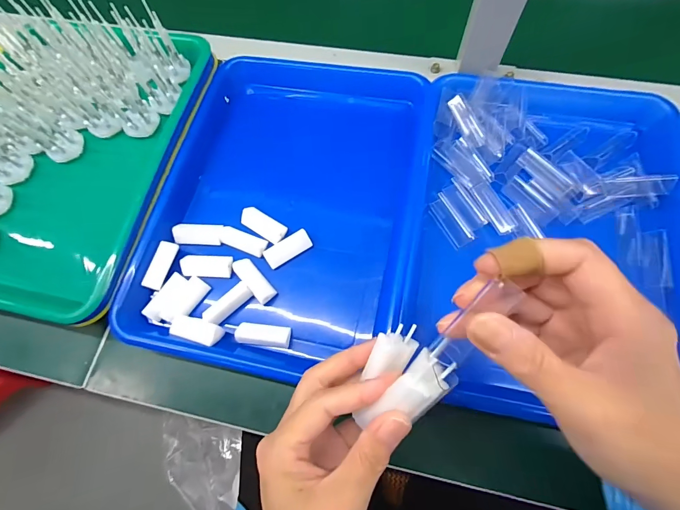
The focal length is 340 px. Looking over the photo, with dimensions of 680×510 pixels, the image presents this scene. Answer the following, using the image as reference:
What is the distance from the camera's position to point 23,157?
362 millimetres

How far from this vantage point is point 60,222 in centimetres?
36.5

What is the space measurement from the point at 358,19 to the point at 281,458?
1383 millimetres

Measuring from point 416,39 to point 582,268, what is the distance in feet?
4.338

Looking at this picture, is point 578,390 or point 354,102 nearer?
point 578,390

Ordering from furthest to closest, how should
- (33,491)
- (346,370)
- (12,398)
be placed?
(33,491) → (12,398) → (346,370)

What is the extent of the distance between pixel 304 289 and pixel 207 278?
0.301ft

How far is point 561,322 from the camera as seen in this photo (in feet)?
0.616

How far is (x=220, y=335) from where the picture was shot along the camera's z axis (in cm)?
29.4

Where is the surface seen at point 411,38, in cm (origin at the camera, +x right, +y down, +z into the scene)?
(25.5, -77.1, 122.2)

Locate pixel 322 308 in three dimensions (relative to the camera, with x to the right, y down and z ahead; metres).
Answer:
(-0.016, 0.051, 0.327)

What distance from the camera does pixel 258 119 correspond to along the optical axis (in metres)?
0.407

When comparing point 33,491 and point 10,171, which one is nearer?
point 10,171

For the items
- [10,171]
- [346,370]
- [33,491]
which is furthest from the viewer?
[33,491]

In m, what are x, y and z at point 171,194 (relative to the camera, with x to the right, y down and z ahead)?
(-0.170, -0.061, 0.348)

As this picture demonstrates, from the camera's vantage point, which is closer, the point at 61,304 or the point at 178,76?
the point at 61,304

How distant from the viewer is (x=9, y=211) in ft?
1.162

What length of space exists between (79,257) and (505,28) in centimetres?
48.0

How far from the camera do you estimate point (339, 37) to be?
49.75 inches

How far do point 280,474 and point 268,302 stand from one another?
0.153 m

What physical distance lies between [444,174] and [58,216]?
16.12 inches

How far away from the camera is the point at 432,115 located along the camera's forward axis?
0.354 m

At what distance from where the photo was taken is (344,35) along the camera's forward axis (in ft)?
4.151
